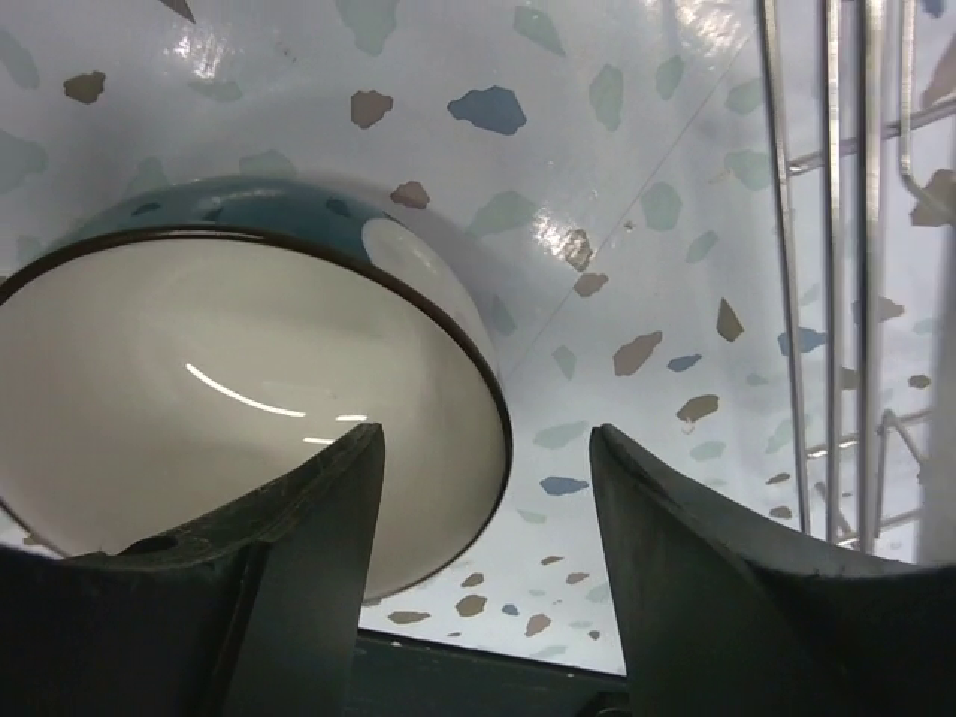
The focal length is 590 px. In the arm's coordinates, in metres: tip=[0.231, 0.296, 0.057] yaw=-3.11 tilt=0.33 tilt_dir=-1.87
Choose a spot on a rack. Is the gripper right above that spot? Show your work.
Rack: at (868, 123)
Spot straight below the gripper: (484, 438)
Error right in the picture ≈ 0.112 m
Error up in the picture ≈ 0.066 m
Picture right, in the arm's axes = (cos(yaw), sin(yaw)) = (cos(-3.11), sin(-3.11)) = (-1.000, -0.032)
Picture up, in the arm's axes = (-sin(yaw), cos(yaw)) = (0.032, -1.000)
Move = error right × picture right + error up × picture up = 0.112 × (-1.000, -0.032) + 0.066 × (0.032, -1.000) = (-0.110, -0.070) m
Target = tip + move = (0.231, 0.296) + (-0.110, -0.070) = (0.121, 0.226) m
Length of the move = √((-0.110)² + (-0.070)²) = 0.130 m
Lined up (within 0.02 m)? 0.130 ≥ 0.02, so no
